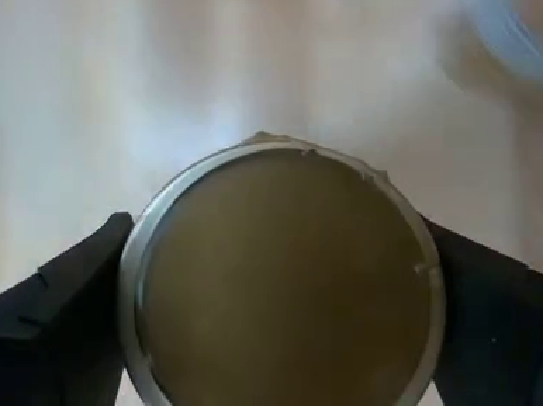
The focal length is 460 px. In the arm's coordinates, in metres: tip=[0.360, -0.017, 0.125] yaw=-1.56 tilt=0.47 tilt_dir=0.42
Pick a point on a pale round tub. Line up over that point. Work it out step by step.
Pale round tub: pixel (282, 273)
Where the gripper would land: (263, 237)
Error right in the image ≈ 0.006 m
Error up in the image ≈ -0.003 m
Image right, in the arm's axes = (cos(yaw), sin(yaw)) = (cos(-1.56), sin(-1.56)) = (0.011, -1.000)
Image up, in the arm's axes = (-sin(yaw), cos(yaw)) = (1.000, 0.011)
Move = error right × image right + error up × image up = 0.006 × (0.011, -1.000) + (-0.003) × (1.000, 0.011) = (-0.003, -0.006) m
Goal = tip + move = (0.360, -0.017) + (-0.003, -0.006) = (0.357, -0.023) m
Length of the move = √((-0.003)² + (-0.006)²) = 0.007 m
Lined up before the move (within 0.02 m)? 0.007 < 0.02, so yes
